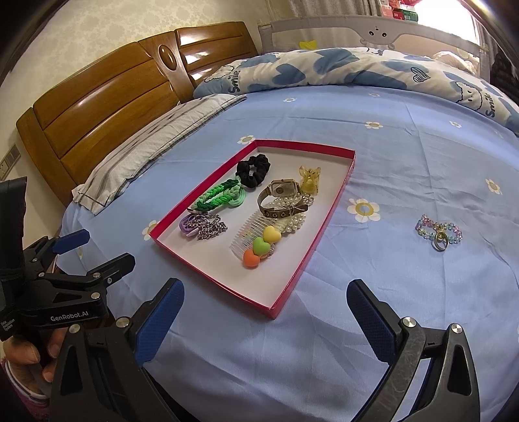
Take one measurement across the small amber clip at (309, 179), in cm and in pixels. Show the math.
True size: about 3.9 cm
Endpoints: (308, 194), (310, 168)
Size in pixels = sqrt((310 - 308)^2 + (194 - 168)^2) = 26 px
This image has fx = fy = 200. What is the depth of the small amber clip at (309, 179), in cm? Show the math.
Distance from the camera = focal length * true size / size in pixels = 200 * 3.9 / 26 = 30.0 cm
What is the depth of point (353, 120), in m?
0.424
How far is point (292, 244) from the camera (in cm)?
22.7
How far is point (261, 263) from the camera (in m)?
0.219
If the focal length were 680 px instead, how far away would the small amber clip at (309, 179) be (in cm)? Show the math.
Distance from the camera = focal length * true size / size in pixels = 680 * 3.9 / 26 = 102.0 cm
